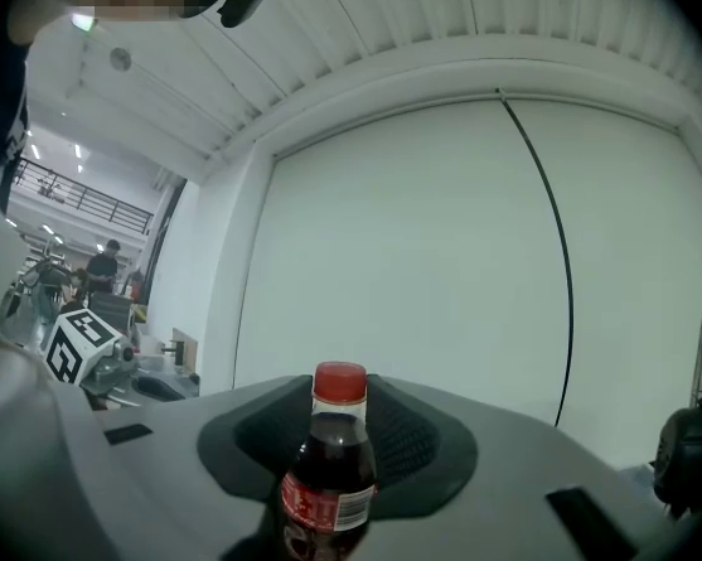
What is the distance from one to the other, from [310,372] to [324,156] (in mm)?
1330

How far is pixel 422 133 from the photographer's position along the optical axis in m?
0.88

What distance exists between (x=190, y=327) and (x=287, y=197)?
3.761 ft

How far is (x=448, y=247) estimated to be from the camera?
2.364 ft

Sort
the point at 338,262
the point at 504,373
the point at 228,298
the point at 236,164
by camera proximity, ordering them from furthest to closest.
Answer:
the point at 236,164
the point at 228,298
the point at 338,262
the point at 504,373

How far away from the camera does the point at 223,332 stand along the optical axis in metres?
1.05

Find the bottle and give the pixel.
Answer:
(330,487)

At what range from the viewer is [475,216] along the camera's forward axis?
2.278ft

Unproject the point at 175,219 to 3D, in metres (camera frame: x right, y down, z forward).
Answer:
(-2.491, -0.878, 2.044)

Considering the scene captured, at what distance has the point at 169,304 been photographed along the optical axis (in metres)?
1.40

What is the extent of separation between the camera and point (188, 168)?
1.57 metres

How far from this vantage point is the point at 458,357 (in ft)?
2.04

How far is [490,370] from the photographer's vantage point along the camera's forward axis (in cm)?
56.1

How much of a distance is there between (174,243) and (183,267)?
2.570 feet

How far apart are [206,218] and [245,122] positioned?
0.96m

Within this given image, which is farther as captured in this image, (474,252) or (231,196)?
(231,196)

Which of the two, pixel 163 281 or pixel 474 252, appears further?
pixel 163 281

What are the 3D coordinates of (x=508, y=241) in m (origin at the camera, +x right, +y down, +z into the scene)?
(0.614, -0.152, 0.621)
